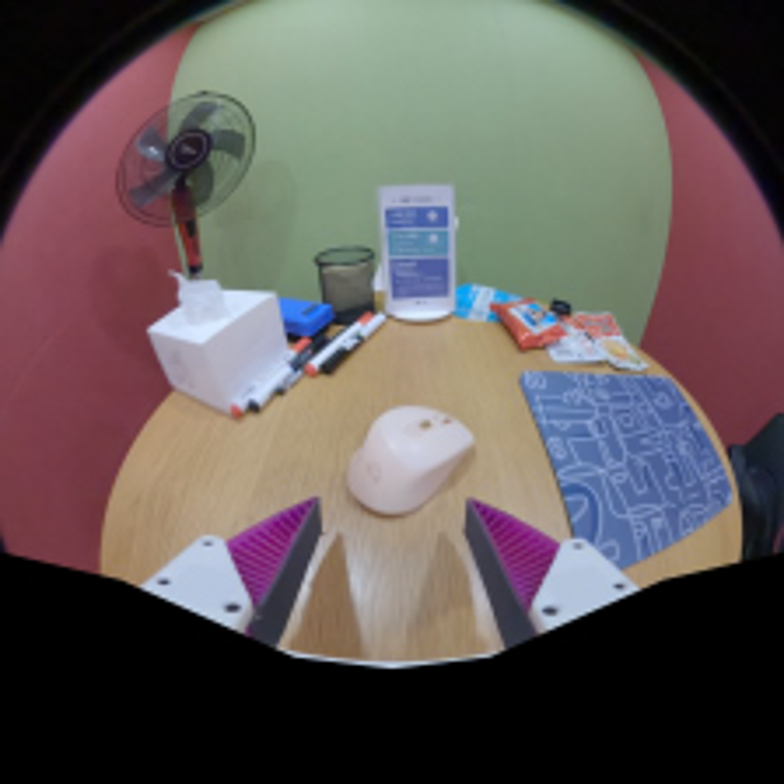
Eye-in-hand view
To give the packet @ (530,323) more sideways clearance from the pale beige mouse, which way should the packet @ (530,323) be slid in the image, right or left?
=> Right
From the camera, which is not to the right of the other, the pale beige mouse or the packet @ (530,323)?
=> The pale beige mouse
Cutting away the image from the bottom up, is the pale beige mouse gone before the packet @ (530,323)?
=> Yes
